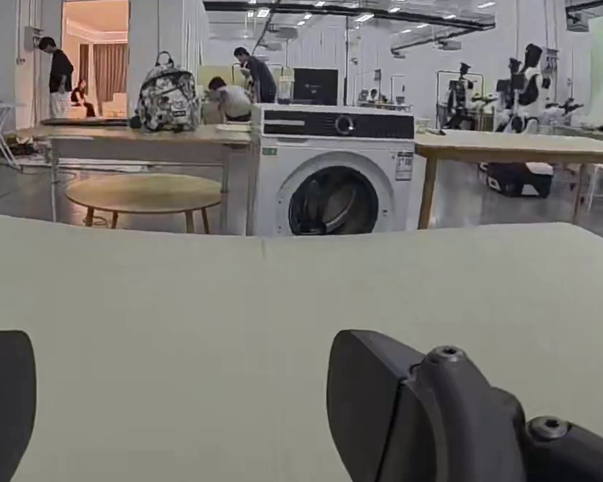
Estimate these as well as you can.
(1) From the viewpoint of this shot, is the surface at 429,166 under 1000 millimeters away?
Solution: Nope
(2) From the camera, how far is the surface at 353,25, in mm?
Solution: 7675 millimeters
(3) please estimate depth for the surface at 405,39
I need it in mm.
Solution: 7860 millimeters
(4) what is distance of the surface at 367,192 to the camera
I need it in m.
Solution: 1.599 meters
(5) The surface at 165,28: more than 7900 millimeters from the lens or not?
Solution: Nope
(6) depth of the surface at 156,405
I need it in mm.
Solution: 428 millimeters
